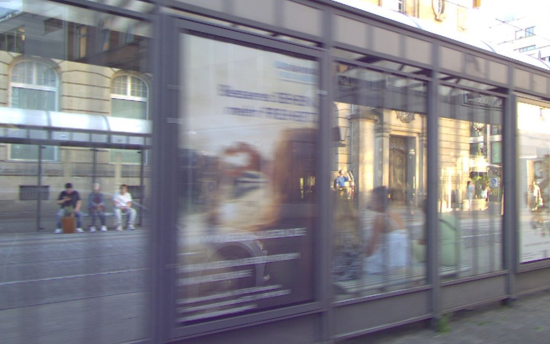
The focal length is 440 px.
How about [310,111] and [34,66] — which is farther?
[310,111]

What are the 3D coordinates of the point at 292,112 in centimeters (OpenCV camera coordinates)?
(12, -41, 318)

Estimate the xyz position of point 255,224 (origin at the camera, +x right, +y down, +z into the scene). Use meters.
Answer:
(-0.14, 0.34, 2.97)

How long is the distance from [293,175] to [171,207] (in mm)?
980

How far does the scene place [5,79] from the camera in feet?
48.3

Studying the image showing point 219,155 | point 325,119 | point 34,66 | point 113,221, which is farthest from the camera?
point 113,221

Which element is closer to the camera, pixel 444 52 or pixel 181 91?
pixel 181 91

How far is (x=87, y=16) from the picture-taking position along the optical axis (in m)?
2.34

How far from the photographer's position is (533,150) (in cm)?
517

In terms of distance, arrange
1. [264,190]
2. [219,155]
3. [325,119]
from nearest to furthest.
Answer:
1. [219,155]
2. [264,190]
3. [325,119]

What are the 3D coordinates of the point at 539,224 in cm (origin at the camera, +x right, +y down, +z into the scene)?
(308, 58, 521)

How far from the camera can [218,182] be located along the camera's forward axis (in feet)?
9.39

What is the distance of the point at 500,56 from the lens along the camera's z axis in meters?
4.66

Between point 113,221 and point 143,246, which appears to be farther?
point 113,221

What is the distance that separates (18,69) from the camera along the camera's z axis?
2.07 m

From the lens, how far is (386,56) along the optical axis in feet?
12.2

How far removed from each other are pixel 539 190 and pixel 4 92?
51.9 ft

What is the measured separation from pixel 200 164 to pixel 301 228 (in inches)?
34.7

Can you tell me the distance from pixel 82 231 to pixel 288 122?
29.9ft

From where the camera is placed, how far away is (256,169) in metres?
3.01

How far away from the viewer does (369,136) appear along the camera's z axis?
23.9 meters

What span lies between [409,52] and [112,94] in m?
15.3

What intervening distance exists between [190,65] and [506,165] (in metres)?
3.73
